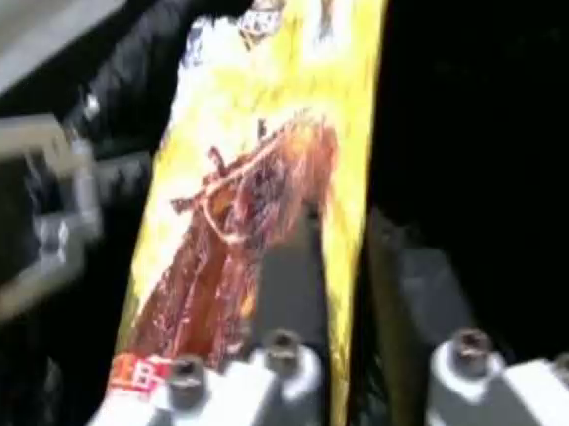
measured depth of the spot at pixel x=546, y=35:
18.6 centimetres
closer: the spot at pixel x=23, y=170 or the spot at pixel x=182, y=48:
the spot at pixel x=23, y=170
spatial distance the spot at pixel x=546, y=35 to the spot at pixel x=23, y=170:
19.2 centimetres
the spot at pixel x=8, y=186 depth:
14.3 centimetres
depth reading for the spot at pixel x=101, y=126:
19.0 centimetres
